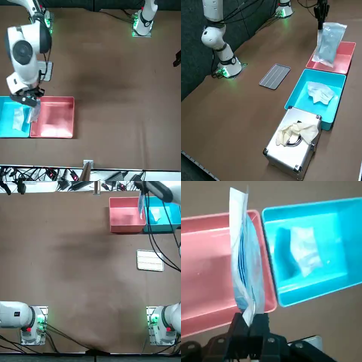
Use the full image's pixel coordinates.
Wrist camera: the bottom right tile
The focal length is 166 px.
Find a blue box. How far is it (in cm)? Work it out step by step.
Pixel: (320, 290)
Edges: (312, 202), (328, 293)
Span in pixels = sqrt((328 - 312)^2 + (293 - 202)^2) = 92 px
Actual span ≈ 24.1 cm
Distance from the camera = focal length * actual span / span in pixels = 166 * 24.1 / 92 = 43.5 cm
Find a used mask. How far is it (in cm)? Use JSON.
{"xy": [303, 249], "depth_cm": 49.2}
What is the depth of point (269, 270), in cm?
38.6
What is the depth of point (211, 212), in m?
0.44
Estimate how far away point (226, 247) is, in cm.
45.1
